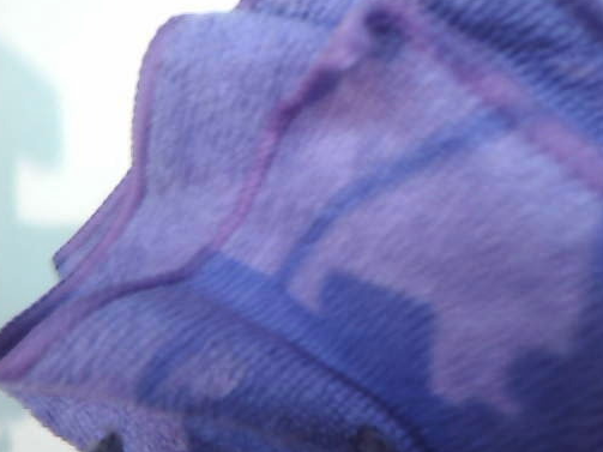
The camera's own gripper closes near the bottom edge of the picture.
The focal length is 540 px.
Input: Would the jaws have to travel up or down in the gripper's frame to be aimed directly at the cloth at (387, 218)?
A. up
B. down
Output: A
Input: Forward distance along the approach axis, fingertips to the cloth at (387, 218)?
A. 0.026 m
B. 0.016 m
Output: A
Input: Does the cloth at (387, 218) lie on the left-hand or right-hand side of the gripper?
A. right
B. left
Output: A
